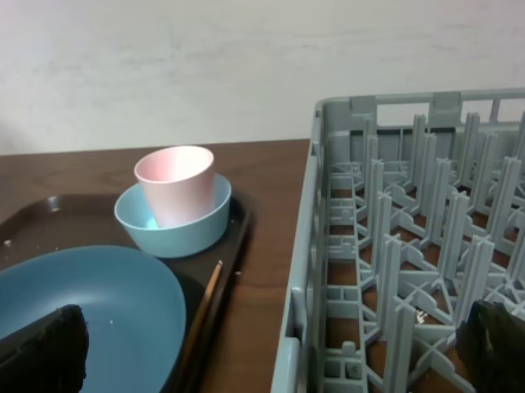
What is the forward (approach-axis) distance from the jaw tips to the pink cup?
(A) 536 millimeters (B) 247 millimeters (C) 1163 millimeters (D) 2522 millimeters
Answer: (B) 247 millimeters
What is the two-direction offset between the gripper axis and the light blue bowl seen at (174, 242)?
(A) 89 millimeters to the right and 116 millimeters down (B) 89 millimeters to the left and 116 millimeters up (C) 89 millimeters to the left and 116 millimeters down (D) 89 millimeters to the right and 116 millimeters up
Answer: (C) 89 millimeters to the left and 116 millimeters down
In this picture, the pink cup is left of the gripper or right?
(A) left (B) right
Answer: (A) left
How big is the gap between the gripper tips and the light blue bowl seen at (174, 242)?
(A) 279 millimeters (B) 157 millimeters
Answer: (A) 279 millimeters
